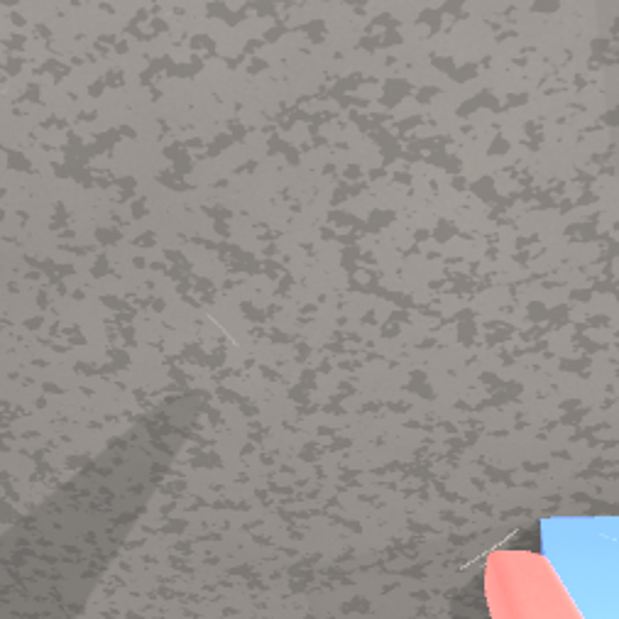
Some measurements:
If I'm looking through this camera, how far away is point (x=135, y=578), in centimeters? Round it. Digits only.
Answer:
31
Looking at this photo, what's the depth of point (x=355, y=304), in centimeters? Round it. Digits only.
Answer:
24
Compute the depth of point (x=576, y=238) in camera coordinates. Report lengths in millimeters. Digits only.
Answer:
229
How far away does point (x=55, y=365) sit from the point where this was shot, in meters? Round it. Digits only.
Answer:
0.26
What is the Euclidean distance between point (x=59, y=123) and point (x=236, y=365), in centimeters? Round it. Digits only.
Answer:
6
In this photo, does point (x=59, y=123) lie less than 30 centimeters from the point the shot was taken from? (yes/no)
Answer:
yes
